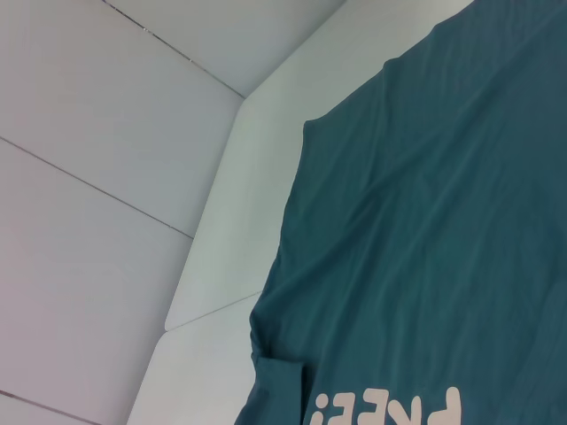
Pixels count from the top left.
**Question:** farther from camera: the point at (508, 274) than the shirt at (426, 222)?
Options: No | Yes
**Answer:** No

**Question:** I'm trying to figure out how much farther back the point at (212, 41) is than the point at (262, 183). Any idea?
Options: 0.15 metres | 0.24 metres
**Answer:** 0.24 metres

**Question:** Which is farther from the spot the photo was taken from, the point at (239, 73) or the point at (349, 34)?
Options: the point at (349, 34) | the point at (239, 73)
**Answer:** the point at (239, 73)

**Question:** Guess how far the point at (320, 141) is from the lens.
Options: 3.25 metres | 0.39 metres | 0.79 metres | 1.60 metres
**Answer:** 0.79 metres

**Question:** please estimate depth for the point at (182, 142)
Options: 2.04 metres | 1.15 metres
**Answer:** 1.15 metres

**Question:** Based on this photo, what's the distance between the point at (320, 141) and the shirt at (426, 222)?
Options: 0.62 metres | 0.17 metres | 0.33 metres
**Answer:** 0.33 metres

**Question:** Find the real distance, not the image one, between the point at (212, 41) and the point at (262, 183).
Options: 0.20 metres | 0.42 metres
**Answer:** 0.42 metres

**Question:** The point at (349, 34) to the point at (182, 142), how far?
Options: 0.44 metres | 0.95 metres
**Answer:** 0.44 metres

